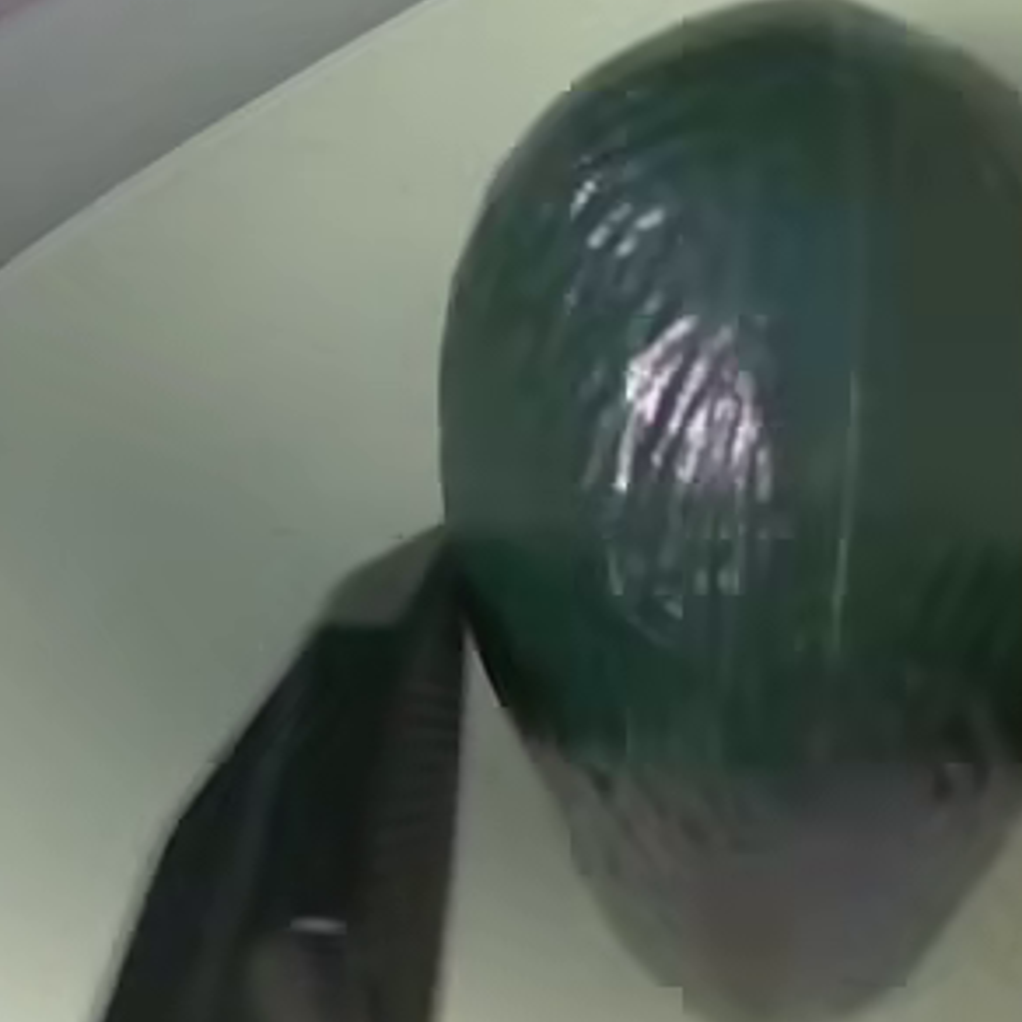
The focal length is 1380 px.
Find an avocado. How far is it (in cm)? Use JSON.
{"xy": [792, 446], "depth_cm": 9.4}
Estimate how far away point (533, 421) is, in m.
0.101
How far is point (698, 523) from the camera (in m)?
0.096
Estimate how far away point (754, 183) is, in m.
0.095
